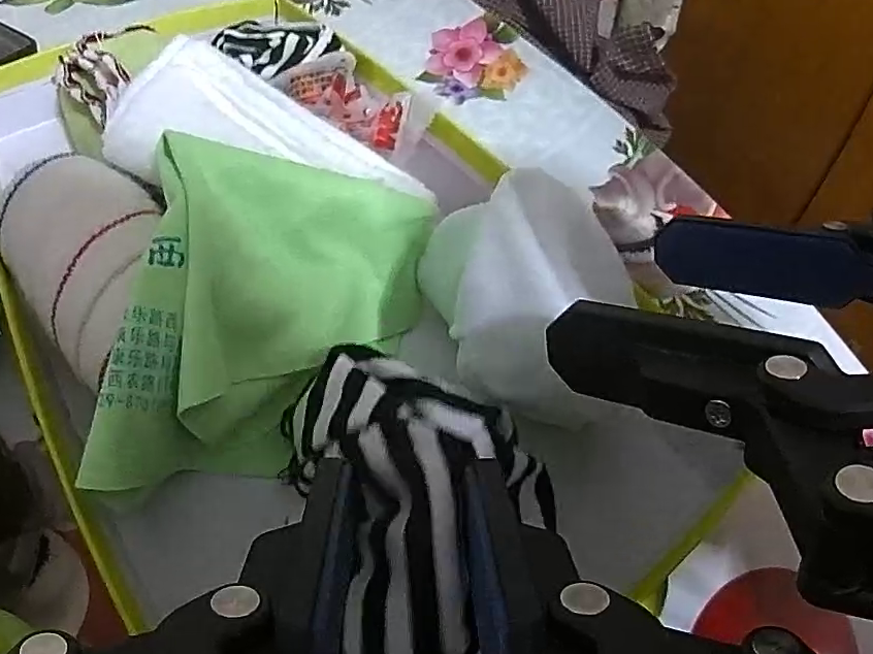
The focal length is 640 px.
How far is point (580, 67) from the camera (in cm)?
55.4
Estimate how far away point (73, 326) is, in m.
0.133
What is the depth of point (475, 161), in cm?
21.1
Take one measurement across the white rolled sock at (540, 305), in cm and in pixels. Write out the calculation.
True size ≈ 4.6 cm
Opposite edges: (452, 340), (627, 271)
Size in pixels = √((627 − 452)² + (340 − 271)²) = 188 px
